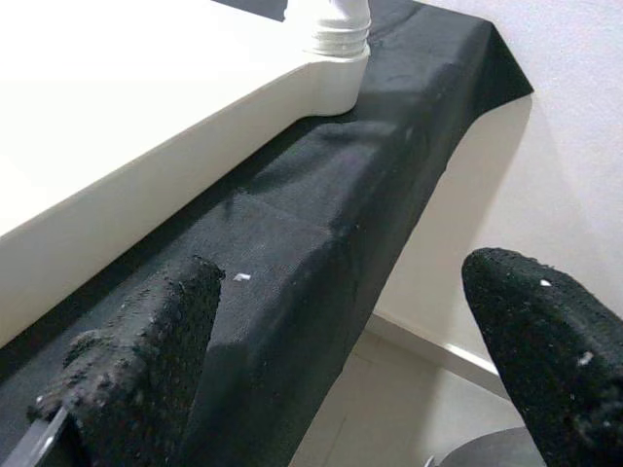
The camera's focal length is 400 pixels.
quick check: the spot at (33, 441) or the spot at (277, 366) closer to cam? The spot at (33, 441).
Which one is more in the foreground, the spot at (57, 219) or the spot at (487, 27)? The spot at (57, 219).
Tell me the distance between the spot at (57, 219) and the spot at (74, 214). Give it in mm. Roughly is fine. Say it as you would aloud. Six millimetres.
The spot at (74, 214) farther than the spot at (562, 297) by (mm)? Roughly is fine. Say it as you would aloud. Fifty-nine millimetres.
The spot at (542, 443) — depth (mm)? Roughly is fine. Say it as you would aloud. Seventy-two millimetres.
